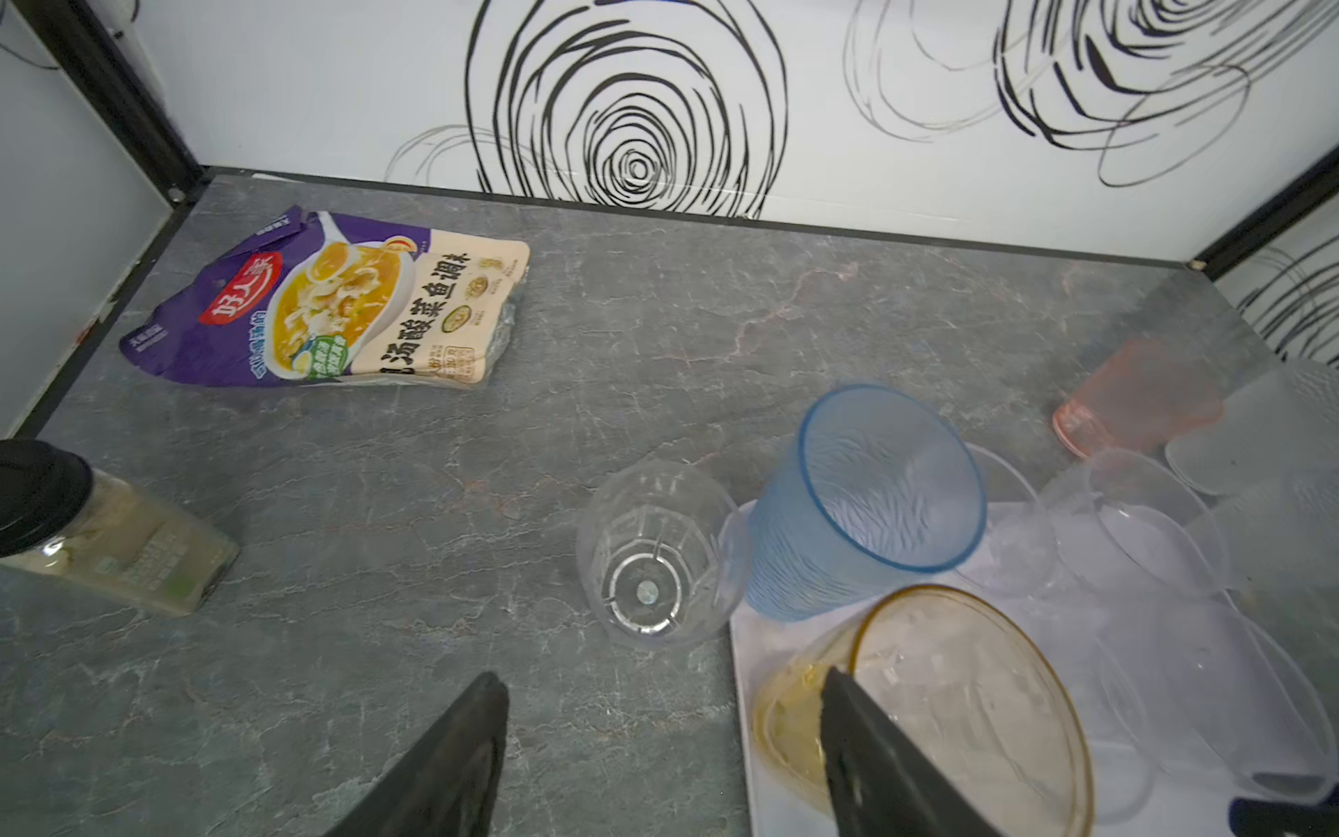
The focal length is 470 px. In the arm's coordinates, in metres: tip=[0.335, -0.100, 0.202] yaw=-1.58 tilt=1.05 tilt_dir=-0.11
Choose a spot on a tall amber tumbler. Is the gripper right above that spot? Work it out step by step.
Tall amber tumbler: at (942, 688)
Spot straight below the gripper: (606, 723)
Gap right in the image ~ 0.111 m
Gap up in the image ~ 0.006 m
Image right, in the arm's axes = (cos(yaw), sin(yaw)) = (cos(-1.58), sin(-1.58)) = (-0.009, -1.000)
Image up, in the arm's axes = (-sin(yaw), cos(yaw)) = (1.000, -0.009)
Move = gap right * image right + gap up * image up = 0.111 * (-0.009, -1.000) + 0.006 * (1.000, -0.009) = (0.005, -0.111) m
New position = tip + move = (0.335, -0.100) + (0.005, -0.111) = (0.340, -0.211) m
Length of the move = sqrt(0.005**2 + (-0.111)**2) = 0.111 m
Lined up (within 0.02 m)? 0.111 >= 0.02, so no
